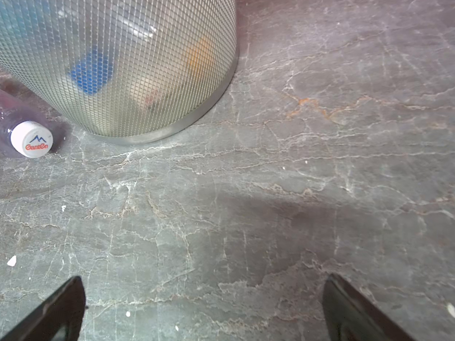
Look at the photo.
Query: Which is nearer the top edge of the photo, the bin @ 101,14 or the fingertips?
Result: the bin @ 101,14
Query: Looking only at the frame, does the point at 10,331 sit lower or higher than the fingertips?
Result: lower
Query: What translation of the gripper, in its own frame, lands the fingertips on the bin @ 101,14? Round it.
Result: 6 centimetres left; 9 centimetres up; 10 centimetres forward
